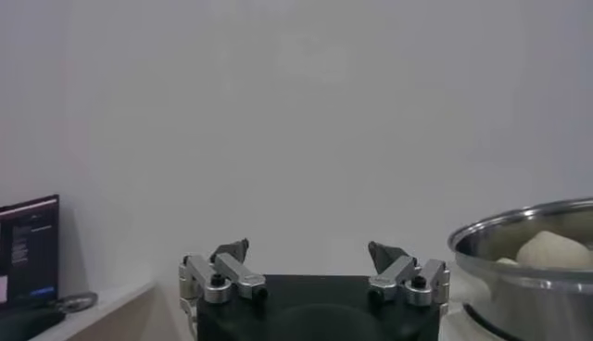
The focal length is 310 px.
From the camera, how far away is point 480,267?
290 millimetres

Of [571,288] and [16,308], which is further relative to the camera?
[16,308]

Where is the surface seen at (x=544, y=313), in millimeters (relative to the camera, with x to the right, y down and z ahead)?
(195, 109, 239)

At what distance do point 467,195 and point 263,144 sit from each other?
1.518 ft

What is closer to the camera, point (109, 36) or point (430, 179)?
point (430, 179)

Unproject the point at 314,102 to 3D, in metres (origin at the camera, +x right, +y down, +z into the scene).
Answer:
(0.041, -0.168, 0.703)

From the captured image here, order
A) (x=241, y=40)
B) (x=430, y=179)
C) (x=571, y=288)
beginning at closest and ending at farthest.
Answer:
(x=571, y=288) → (x=430, y=179) → (x=241, y=40)

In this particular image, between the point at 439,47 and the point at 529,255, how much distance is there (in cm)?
47.2

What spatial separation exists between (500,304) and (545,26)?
0.65m

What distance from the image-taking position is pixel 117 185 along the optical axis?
78.4 centimetres

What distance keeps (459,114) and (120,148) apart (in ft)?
2.68

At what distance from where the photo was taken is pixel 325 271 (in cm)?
68.9

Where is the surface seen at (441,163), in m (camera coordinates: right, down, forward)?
(0.312, -0.026, 0.657)

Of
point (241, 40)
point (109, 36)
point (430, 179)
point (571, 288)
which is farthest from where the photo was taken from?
point (109, 36)

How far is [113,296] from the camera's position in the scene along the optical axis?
0.67 meters

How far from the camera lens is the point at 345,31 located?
69.5 cm

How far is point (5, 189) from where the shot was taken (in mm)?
840

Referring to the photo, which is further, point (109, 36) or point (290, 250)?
point (109, 36)

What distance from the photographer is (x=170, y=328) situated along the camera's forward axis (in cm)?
75.1

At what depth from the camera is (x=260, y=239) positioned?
0.72m

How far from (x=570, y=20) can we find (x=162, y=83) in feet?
3.02

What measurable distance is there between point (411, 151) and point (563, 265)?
0.35 m

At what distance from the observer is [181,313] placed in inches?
29.47
